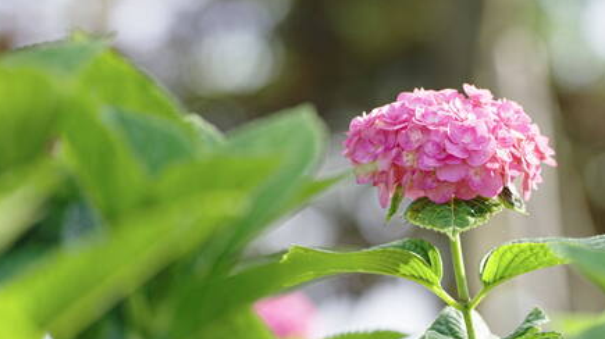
The longest measurement of the hydrangea flower head at [447, 146] is around 148 mm.
The green stem at [463, 293] lies at a distance from the hydrangea flower head at [447, 146] of about 106 mm.
